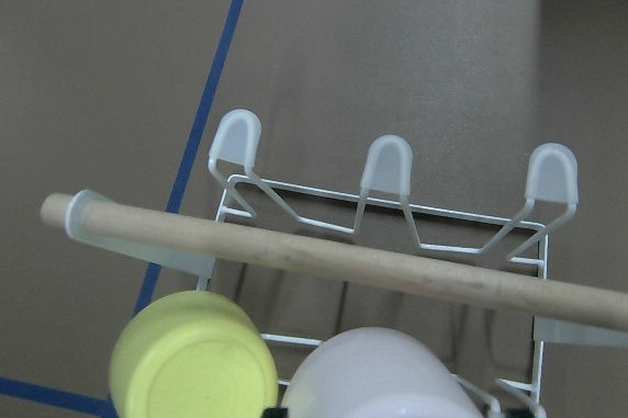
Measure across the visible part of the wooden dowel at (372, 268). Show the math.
Physical size ≈ 1.3 cm
Opposite edges: (369, 285), (376, 249)
Apparent size = √((376 − 369)² + (285 − 249)²) = 37 px
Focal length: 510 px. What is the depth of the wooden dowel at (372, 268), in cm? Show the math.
Distance = focal length × physical size ÷ apparent size = 510 × 1.3 ÷ 37 = 17.9 cm
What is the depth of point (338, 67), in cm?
41.0
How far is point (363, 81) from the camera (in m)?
0.40
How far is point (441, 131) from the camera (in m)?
0.39
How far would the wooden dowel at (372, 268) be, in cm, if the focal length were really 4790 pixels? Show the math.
Distance = focal length × physical size ÷ apparent size = 4790 × 1.3 ÷ 37 = 168.3 cm
